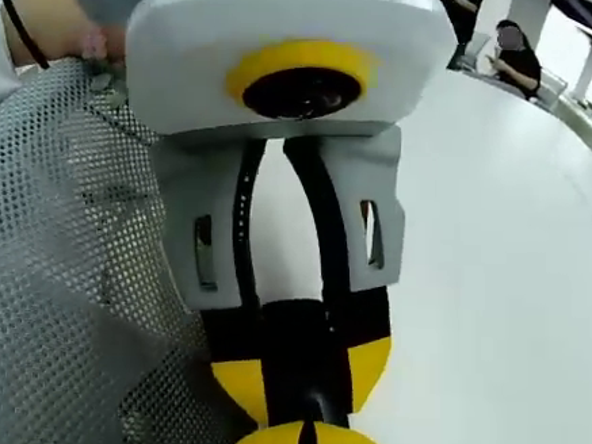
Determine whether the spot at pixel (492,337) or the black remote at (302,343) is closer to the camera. the black remote at (302,343)
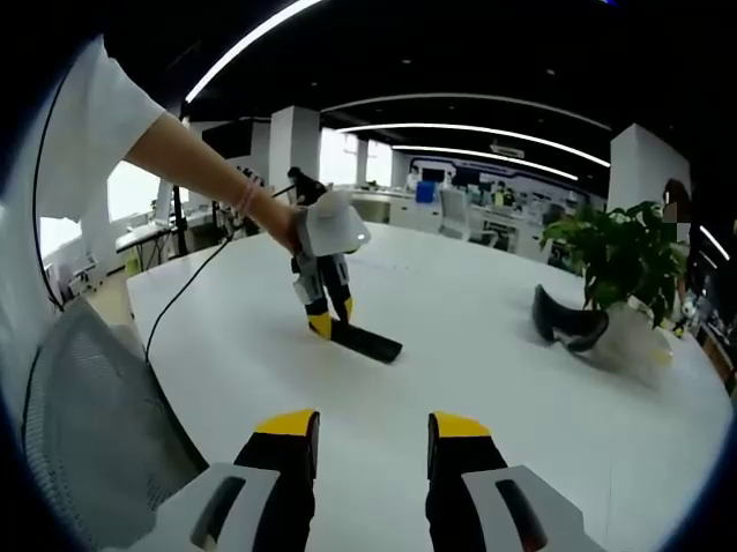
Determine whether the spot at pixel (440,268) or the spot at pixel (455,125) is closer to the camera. the spot at pixel (440,268)
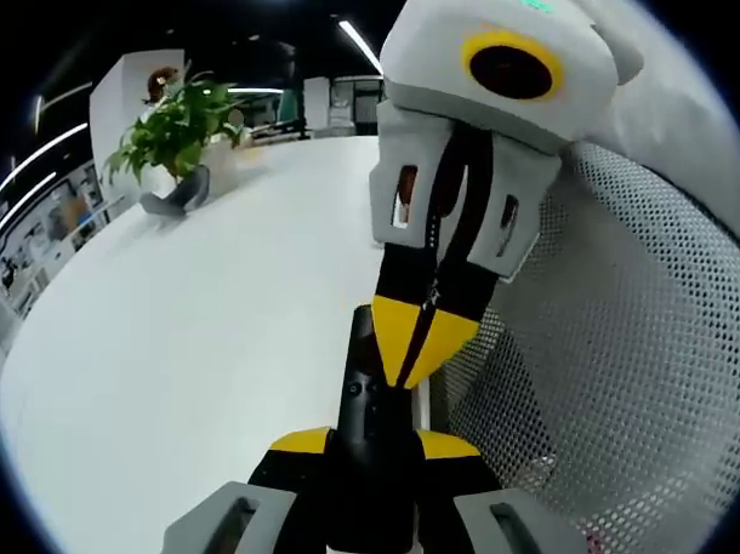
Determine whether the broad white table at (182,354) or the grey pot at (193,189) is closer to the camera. the broad white table
